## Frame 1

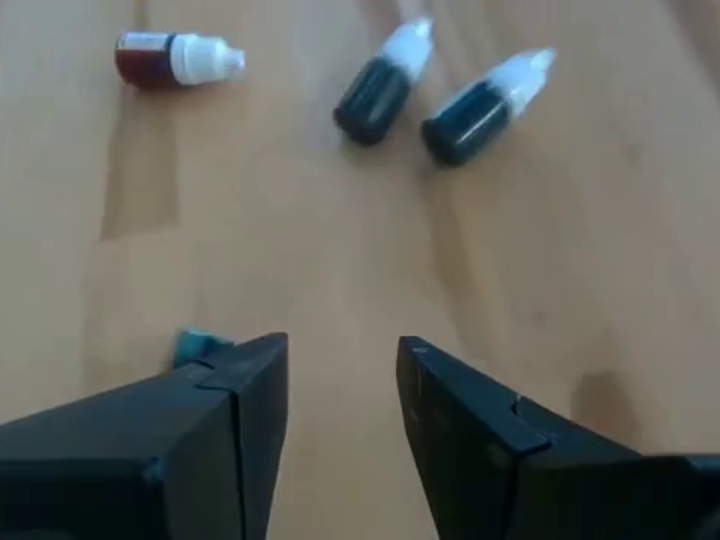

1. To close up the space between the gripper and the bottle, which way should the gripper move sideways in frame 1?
right
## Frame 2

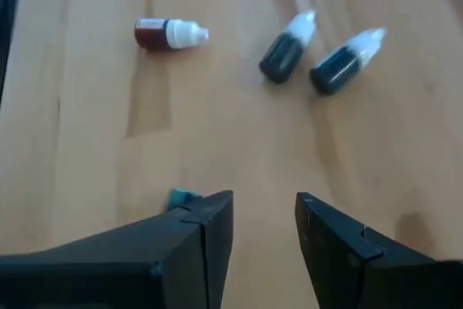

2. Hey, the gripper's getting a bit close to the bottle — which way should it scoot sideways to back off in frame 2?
left
